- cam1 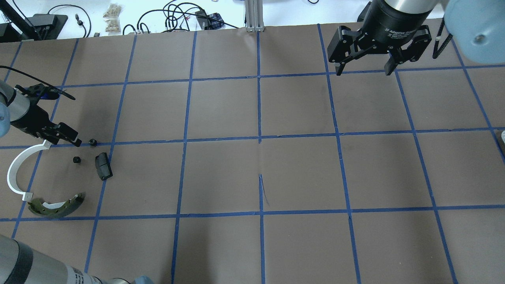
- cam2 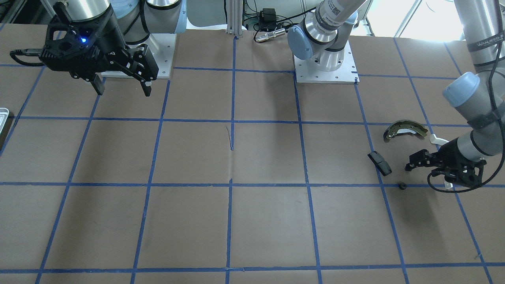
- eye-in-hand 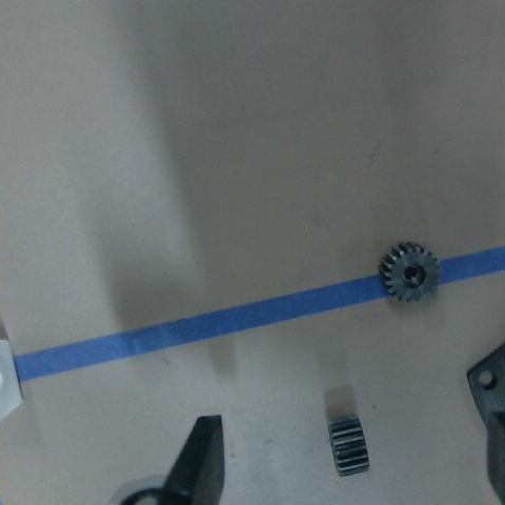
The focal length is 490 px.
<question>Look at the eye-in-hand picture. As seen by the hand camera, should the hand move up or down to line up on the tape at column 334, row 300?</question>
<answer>To point right at the tape at column 334, row 300, the image-frame shift for the gripper is up.</answer>
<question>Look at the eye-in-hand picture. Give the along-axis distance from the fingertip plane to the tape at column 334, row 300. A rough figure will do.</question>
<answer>The forward distance from the fingertips along the gripper's pointing direction to the tape at column 334, row 300 is 3 centimeters.</answer>
